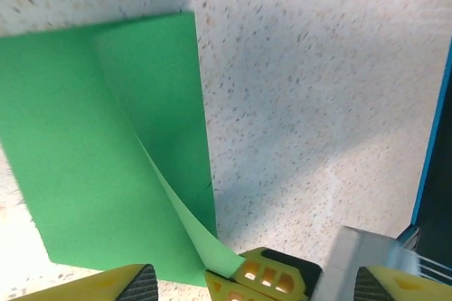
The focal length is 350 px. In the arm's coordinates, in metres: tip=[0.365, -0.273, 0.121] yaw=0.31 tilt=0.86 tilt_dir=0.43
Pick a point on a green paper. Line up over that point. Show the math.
Green paper: at (97, 108)
Spot straight below the gripper: (75, 169)
Error right in the picture ≈ 0.015 m
Error up in the picture ≈ 0.026 m
Picture right, in the arm's axes = (cos(yaw), sin(yaw)) = (cos(0.31), sin(0.31)) = (0.952, 0.305)
Picture up, in the arm's axes = (-sin(yaw), cos(yaw)) = (-0.305, 0.952)
Move = error right × picture right + error up × picture up = 0.015 × (0.952, 0.305) + 0.026 × (-0.305, 0.952) = (0.006, 0.029) m
Goal = tip + move = (0.365, -0.273) + (0.006, 0.029) = (0.371, -0.244) m
Length of the move = √(0.006² + 0.029²) = 0.030 m
Lined up already (within 0.02 m)? 0.030 ≥ 0.02, so no
